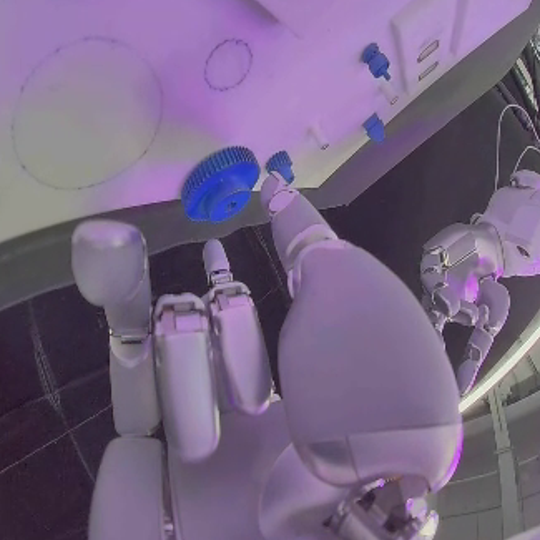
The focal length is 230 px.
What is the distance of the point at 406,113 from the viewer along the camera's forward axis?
25.4 centimetres

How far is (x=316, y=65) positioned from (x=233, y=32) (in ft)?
0.204

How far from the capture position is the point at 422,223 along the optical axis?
0.615 metres

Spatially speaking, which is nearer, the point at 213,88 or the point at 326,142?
the point at 213,88

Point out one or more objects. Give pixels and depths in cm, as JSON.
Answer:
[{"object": "gear", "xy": [223, 181], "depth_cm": 14.2}]

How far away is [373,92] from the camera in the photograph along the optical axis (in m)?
0.166

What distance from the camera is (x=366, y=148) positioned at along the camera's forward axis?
1.006 ft

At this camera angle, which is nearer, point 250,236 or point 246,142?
point 246,142

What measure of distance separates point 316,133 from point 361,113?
69 mm

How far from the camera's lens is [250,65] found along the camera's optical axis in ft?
0.299

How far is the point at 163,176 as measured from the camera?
12.6 centimetres

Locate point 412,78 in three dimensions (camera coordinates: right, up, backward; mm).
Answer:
(132, 145, -154)

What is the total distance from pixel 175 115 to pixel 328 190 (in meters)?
0.349

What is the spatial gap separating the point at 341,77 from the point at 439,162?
0.614m

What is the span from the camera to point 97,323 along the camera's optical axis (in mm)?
514

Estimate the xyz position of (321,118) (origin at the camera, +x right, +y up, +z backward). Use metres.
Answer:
(0.042, 0.102, -0.169)

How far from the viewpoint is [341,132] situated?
0.212m

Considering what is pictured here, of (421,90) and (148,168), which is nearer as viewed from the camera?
(148,168)
